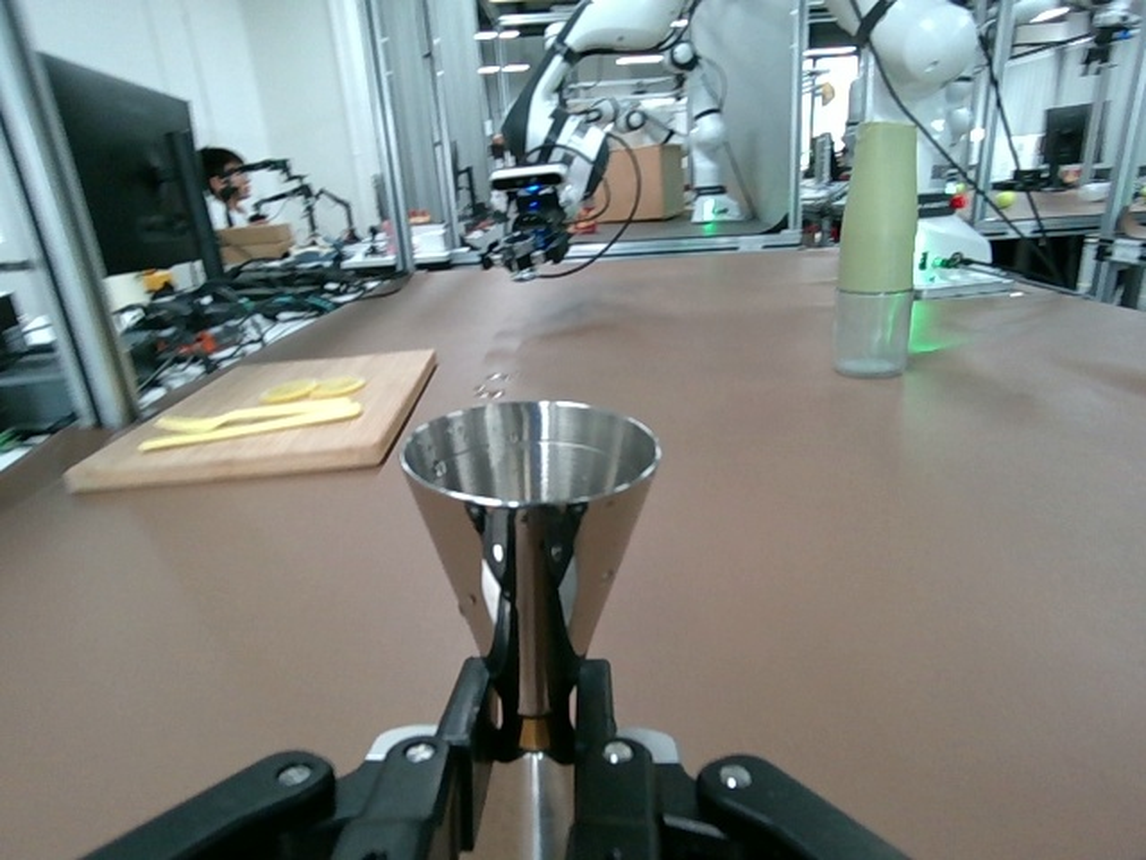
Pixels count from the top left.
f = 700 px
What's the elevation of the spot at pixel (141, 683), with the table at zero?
0.0 cm
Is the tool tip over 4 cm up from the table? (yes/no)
Yes
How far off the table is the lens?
19.6 cm
